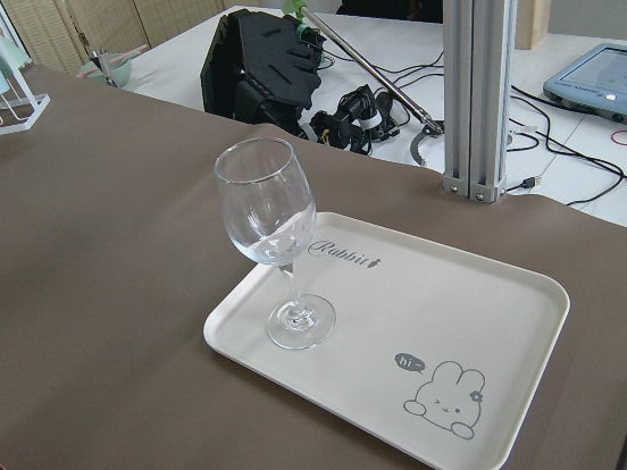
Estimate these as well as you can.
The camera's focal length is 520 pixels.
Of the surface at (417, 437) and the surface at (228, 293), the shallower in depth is the surface at (417, 437).
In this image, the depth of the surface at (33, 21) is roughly 167.4cm.
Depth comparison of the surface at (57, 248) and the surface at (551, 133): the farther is the surface at (551, 133).
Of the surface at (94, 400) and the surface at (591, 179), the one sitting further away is the surface at (591, 179).
